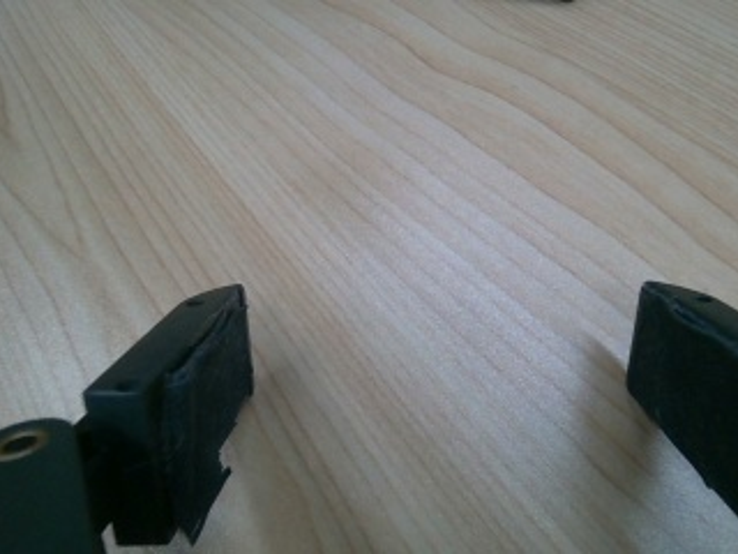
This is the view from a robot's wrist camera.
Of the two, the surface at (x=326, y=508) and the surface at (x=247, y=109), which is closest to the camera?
the surface at (x=326, y=508)
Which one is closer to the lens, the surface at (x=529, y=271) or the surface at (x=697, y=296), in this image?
the surface at (x=697, y=296)
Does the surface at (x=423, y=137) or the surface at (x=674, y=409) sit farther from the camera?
the surface at (x=423, y=137)
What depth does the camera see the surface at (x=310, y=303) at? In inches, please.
~4.4 inches
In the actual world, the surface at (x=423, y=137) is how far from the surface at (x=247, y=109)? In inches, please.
~2.0 inches
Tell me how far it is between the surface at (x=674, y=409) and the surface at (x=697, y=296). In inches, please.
~0.7 inches
